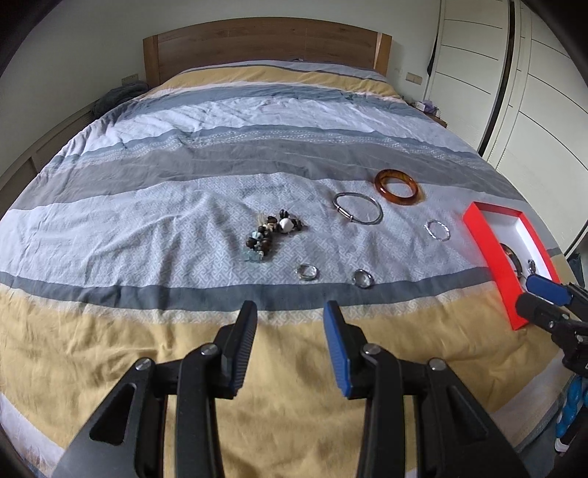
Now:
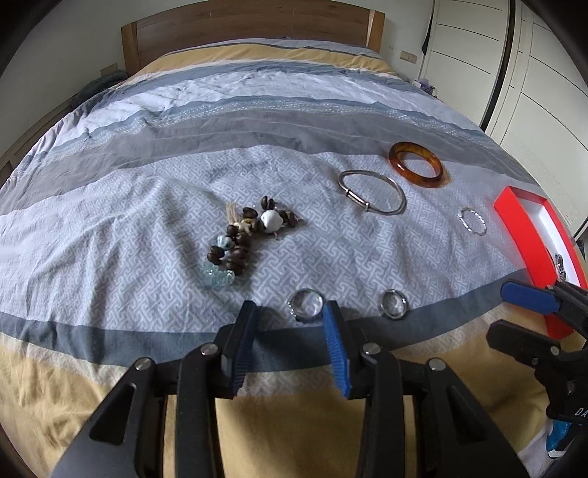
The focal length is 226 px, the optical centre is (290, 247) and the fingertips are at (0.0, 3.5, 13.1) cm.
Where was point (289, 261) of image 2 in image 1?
[296, 249]
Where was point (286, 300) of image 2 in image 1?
[294, 270]
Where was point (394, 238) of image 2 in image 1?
[367, 239]
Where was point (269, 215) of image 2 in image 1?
[285, 221]
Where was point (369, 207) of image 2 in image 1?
[353, 219]
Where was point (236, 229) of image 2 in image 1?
[264, 228]
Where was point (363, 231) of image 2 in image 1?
[346, 234]
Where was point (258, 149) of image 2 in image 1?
[277, 175]
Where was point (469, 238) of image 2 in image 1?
[430, 242]
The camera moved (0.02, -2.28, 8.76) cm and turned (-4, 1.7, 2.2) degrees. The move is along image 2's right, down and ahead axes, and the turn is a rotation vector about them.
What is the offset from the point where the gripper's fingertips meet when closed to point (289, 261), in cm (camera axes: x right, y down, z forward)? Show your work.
Match in image 1: (296, 249)
Lens distortion: small
With the camera's turn undone = (296, 249) rotated by (4, -1.7, -2.2) degrees = (289, 233)
Parallax in y = 233 - 261 = -28 px
Pixels from centre = 233 - 247 = -14 px
Depth = (focal length * move down - pixels from centre * move ahead) / parallax = (226 * (-2.28) - (-14) * 8.76) / (-28) = (-515.28 - (-122.64)) / (-28) = -392.64 / (-28) = 14.0 cm
Right of the camera = (x - centre x) * depth / focal length = (289 - 290) * 14.0 / 226 = -0.1 cm
Down from the camera = (y - centre y) * depth / focal length = (261 - 247) * 14.0 / 226 = 0.9 cm
From the fingertips = (right, down, depth) - fingertips = (-0.1, 0.9, 14.0) - (0.0, 3.5, 13.1) = (-0.1, -2.6, 0.9) cm
Is that point where the fingertips would close? no
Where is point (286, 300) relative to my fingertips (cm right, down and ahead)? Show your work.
Match in image 1: (294, 270)
Lens distortion: small
With the camera's turn undone = (294, 270) rotated by (4, -1.7, -2.2) degrees = (288, 254)
Parallax in y = 254 - 300 = -46 px
Pixels from centre = 254 - 247 = 7 px
Depth = (focal length * move down - pixels from centre * move ahead) / parallax = (226 * (-2.28) - 7 * 8.76) / (-46) = (-515.28 - 61.32) / (-46) = -576.6 / (-46) = 12.5 cm
Right of the camera = (x - centre x) * depth / focal length = (286 - 290) * 12.5 / 226 = -0.2 cm
Down from the camera = (y - centre y) * depth / focal length = (300 - 247) * 12.5 / 226 = 2.9 cm
From the fingertips = (right, down, depth) - fingertips = (-0.2, 2.9, 12.5) - (0.0, 3.5, 13.1) = (-0.2, -0.6, -0.6) cm
Is that point where the fingertips would close? yes
